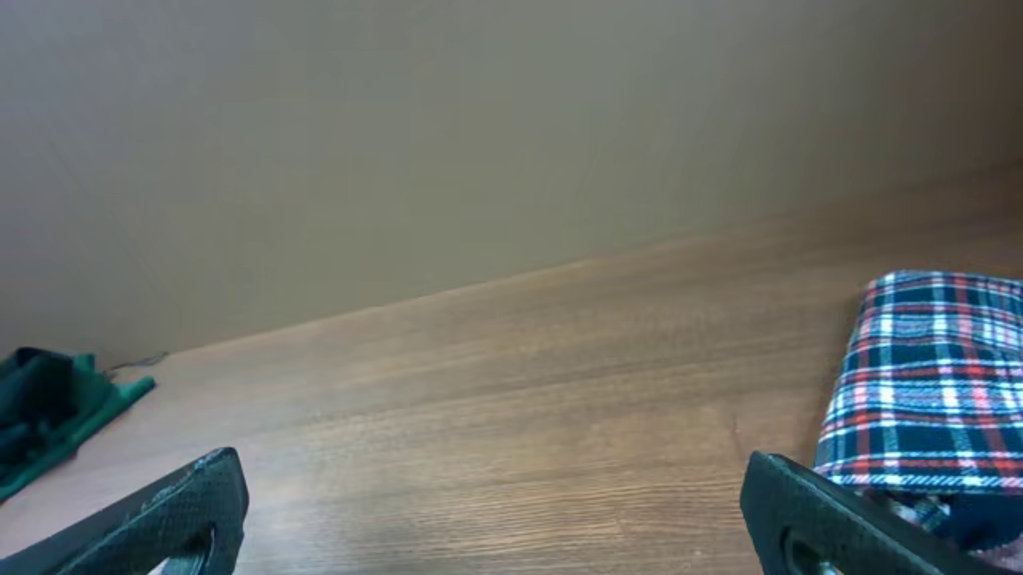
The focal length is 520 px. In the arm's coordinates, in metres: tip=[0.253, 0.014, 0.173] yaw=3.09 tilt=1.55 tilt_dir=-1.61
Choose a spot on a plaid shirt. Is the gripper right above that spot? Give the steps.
Plaid shirt: pixel (921, 432)
Spot straight below the gripper: below the picture
Offset right in the picture ~ 0.166 m
Offset up in the picture ~ 0.127 m
Picture right, in the arm's axes = (cos(yaw), sin(yaw)) = (cos(3.09), sin(3.09)) = (-0.999, 0.052)
Picture up, in the arm's axes = (-sin(yaw), cos(yaw)) = (-0.052, -0.999)
Move = offset right * picture right + offset up * picture up = 0.166 * (-0.999, 0.052) + 0.127 * (-0.052, -0.999) = (-0.172, -0.118) m
Target = tip + move = (0.253, 0.014) + (-0.172, -0.118) = (0.081, -0.104) m
Length of the move = sqrt((-0.172)**2 + (-0.118)**2) = 0.209 m
Lined up (within 0.02 m)? 0.209 >= 0.02, so no
